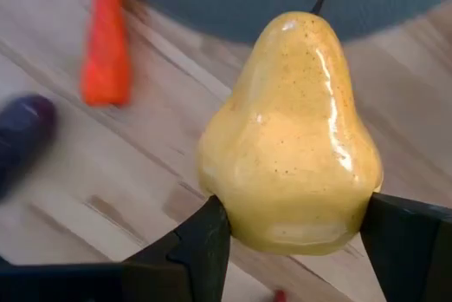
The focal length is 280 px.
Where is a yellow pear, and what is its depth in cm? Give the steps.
Position in the image: (290, 167)
Edges: (228, 99), (379, 187)
Apparent size = √((379 - 228)² + (187 - 99)²) = 175 px
True size ≈ 5.9 cm
Depth = focal length · true size / apparent size = 280 · 5.9 / 175 = 9.4 cm
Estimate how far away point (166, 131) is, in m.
0.240
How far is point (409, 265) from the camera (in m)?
0.068
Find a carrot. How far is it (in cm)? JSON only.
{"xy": [106, 69], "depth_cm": 20.5}
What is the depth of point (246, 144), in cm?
8.8
